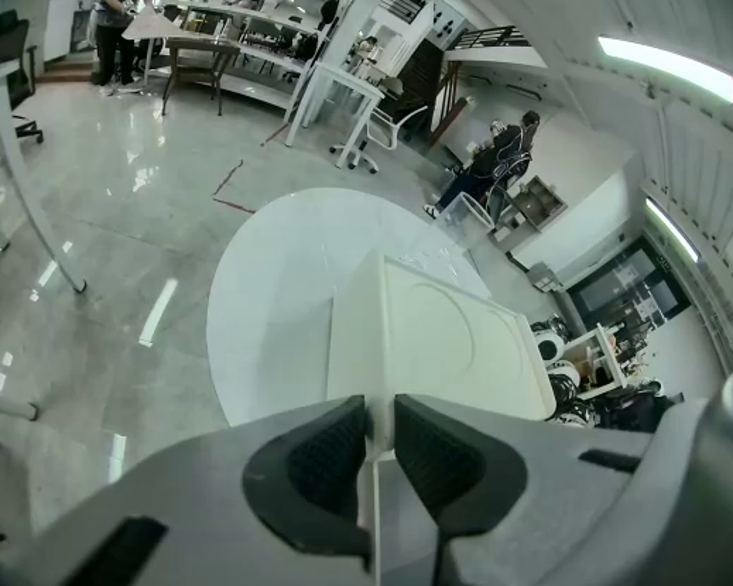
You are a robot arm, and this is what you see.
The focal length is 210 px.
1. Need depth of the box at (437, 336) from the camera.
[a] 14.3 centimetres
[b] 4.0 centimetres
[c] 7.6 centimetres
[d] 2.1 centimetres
a
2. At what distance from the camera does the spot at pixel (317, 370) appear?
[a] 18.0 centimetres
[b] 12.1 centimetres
a
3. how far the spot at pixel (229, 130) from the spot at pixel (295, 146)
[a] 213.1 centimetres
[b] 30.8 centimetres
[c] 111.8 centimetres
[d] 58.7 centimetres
d
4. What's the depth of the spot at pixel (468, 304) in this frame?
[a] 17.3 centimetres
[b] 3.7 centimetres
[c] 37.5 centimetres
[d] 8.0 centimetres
a
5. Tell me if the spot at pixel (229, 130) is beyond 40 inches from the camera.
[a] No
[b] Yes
b
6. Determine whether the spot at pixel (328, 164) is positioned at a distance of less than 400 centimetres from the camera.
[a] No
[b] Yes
b
